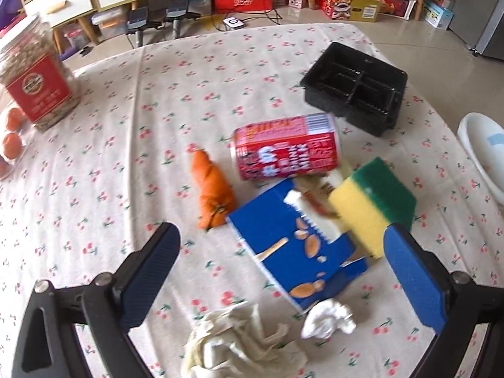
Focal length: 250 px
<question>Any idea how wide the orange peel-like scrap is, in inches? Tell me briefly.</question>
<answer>Just about 1.2 in.</answer>
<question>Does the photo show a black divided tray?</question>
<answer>yes</answer>
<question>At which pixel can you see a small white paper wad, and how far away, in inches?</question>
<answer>[328, 319], 6.0 in</answer>
